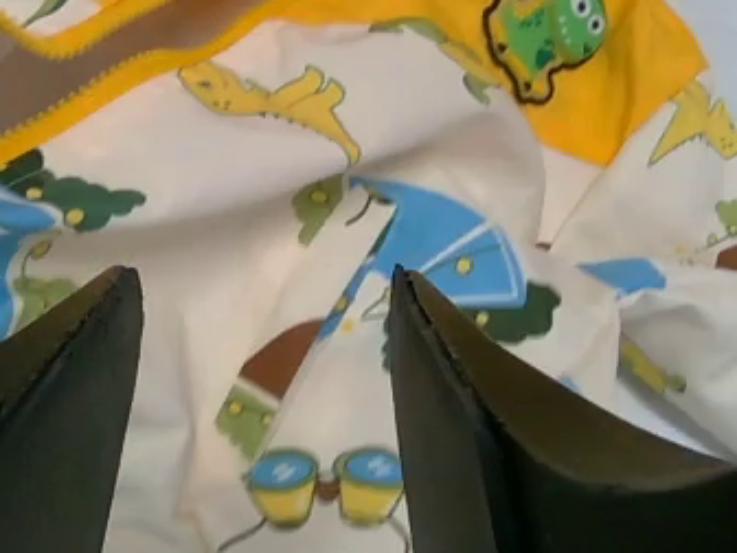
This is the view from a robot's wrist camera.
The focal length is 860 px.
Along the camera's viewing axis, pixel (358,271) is 0.25 m out.
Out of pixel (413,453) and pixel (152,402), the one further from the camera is pixel (152,402).
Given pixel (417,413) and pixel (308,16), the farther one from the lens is pixel (308,16).
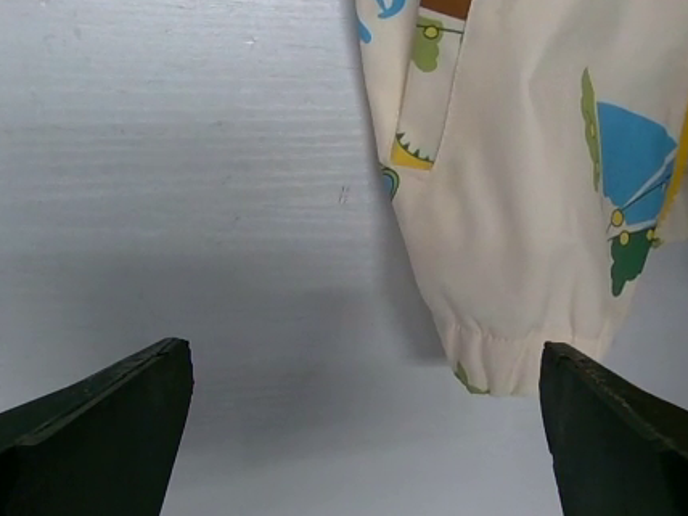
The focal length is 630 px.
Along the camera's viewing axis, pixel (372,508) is 0.28 m out.
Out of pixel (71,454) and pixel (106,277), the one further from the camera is pixel (106,277).
